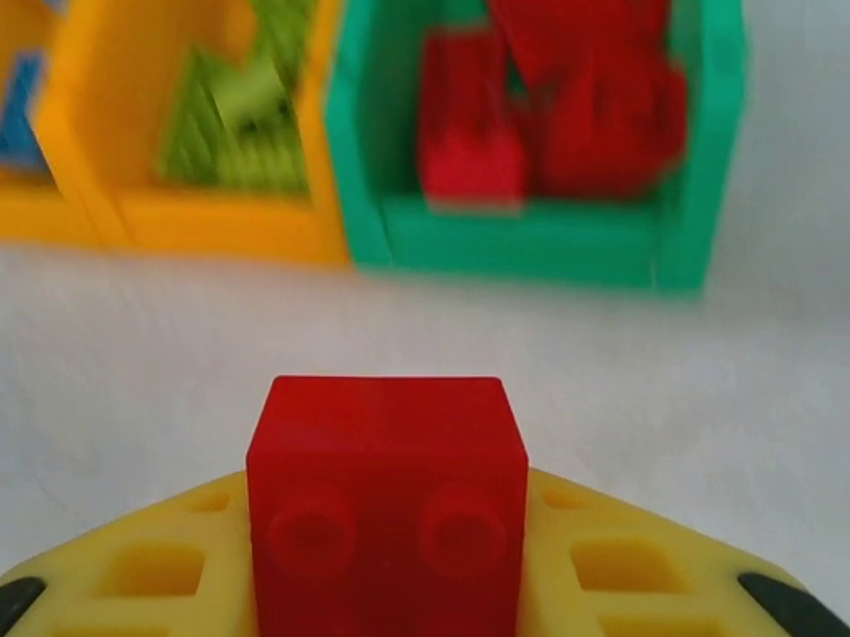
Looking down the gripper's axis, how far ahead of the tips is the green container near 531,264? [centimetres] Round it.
~13 centimetres
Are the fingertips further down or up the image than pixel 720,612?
Up
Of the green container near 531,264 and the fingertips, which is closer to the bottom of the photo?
The fingertips
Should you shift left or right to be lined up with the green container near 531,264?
Right
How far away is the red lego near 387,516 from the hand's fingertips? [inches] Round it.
~1 inch
